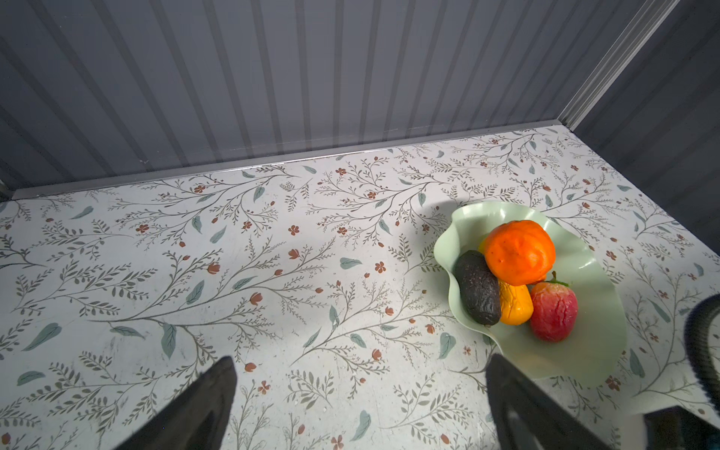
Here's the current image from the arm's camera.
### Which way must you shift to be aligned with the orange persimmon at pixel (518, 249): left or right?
right

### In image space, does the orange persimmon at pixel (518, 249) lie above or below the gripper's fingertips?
above

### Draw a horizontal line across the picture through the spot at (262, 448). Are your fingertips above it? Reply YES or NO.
YES

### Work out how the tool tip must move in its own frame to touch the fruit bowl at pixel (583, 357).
252 mm right / 162 mm down / 126 mm forward

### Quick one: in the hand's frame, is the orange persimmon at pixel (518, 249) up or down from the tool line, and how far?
63 mm down

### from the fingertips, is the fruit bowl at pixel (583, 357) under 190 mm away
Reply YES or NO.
NO

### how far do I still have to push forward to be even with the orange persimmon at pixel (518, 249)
180 mm

